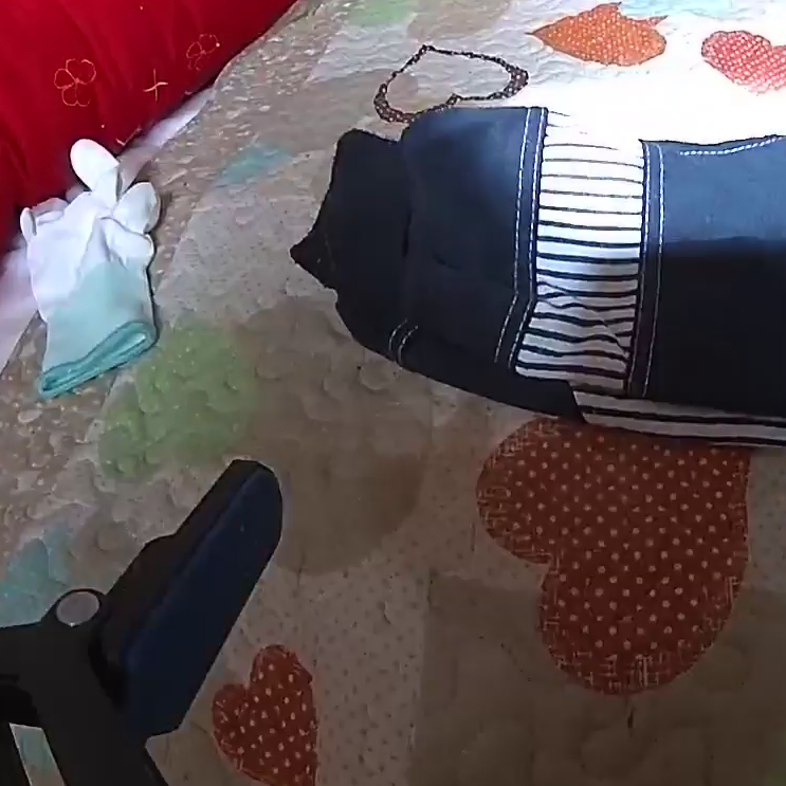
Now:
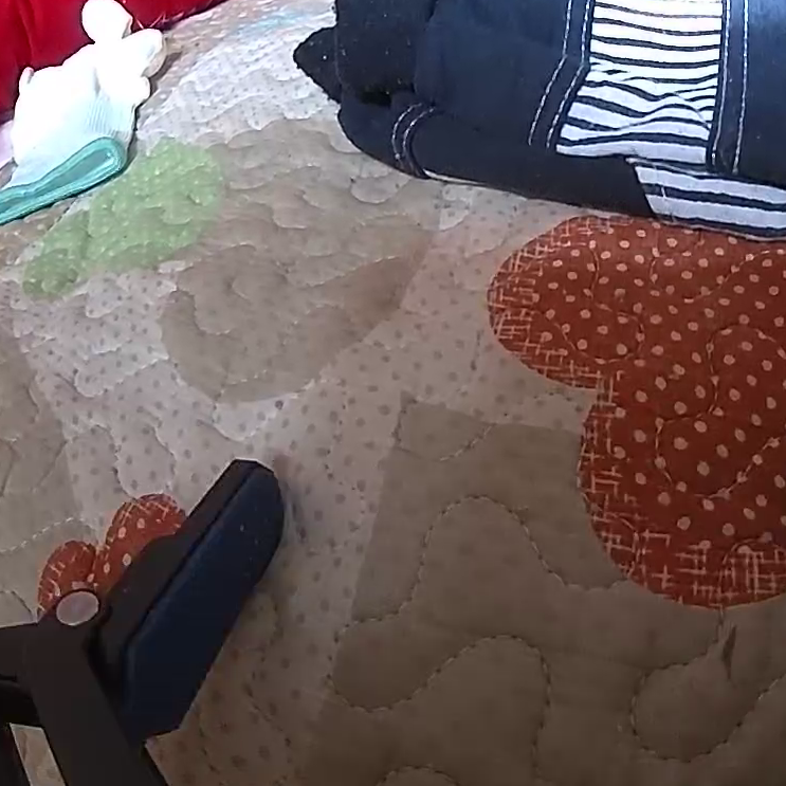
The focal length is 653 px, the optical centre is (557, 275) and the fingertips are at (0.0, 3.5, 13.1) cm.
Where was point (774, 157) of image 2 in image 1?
[673, 385]
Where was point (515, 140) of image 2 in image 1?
[485, 359]
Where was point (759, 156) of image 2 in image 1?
[663, 383]
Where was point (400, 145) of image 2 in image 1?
[396, 352]
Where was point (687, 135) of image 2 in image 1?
[610, 370]
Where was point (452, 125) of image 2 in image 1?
[435, 343]
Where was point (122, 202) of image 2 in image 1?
[164, 381]
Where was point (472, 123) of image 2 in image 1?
[450, 342]
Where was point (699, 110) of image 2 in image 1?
[620, 343]
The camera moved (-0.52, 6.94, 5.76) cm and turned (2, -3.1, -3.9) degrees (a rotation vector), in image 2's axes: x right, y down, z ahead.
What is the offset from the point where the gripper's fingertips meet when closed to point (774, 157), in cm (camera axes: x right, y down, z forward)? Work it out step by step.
Same point in image 1: (673, 385)
Lens distortion: small
With the camera's turn undone = (673, 385) rotated by (-2, 3.1, 3.9) degrees = (702, 419)
Disparity in y = 419 - 157 = 262 px
Pixels from centre = 419 - 275 = 144 px
Depth = (focal length · move down - pixels from centre · move ahead) / disparity = (653 · 6.94 - 144 · 5.76) / 262 = (4531.82 - 829.44) / 262 = 3702.38 / 262 = 14.1 cm
Right of the camera ≈ 5.0 cm
Down from the camera ≈ -2.7 cm
Offset = (right, down, depth) - fingertips = (5.0, -2.7, 14.1) - (0.0, 3.5, 13.1) = (5.0, -6.2, 1.0) cm
Between the fingers? no
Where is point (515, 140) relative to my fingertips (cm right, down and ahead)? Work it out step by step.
Same point in image 1: (485, 359)
Lens distortion: small
With the camera's turn undone = (485, 359) rotated by (-2, 3.1, 3.9) degrees = (514, 378)
Disparity in y = 378 - 140 = 238 px
Pixels from centre = 378 - 275 = 103 px
Depth = (focal length · move down - pixels from centre · move ahead) / disparity = (653 · 6.94 - 103 · 5.76) / 238 = (4531.82 - 593.28) / 238 = 3938.54 / 238 = 16.5 cm
Right of the camera = (x - centre x) · depth / focal length = (515 - 557) · 16.5 / 653 = -1.1 cm
Down from the camera = (y - centre y) · depth / focal length = (140 - 275) · 16.5 / 653 = -3.4 cm
Offset = (right, down, depth) - fingertips = (-1.1, -3.4, 16.5) - (0.0, 3.5, 13.1) = (-1.1, -6.9, 3.4) cm
Between the fingers? no
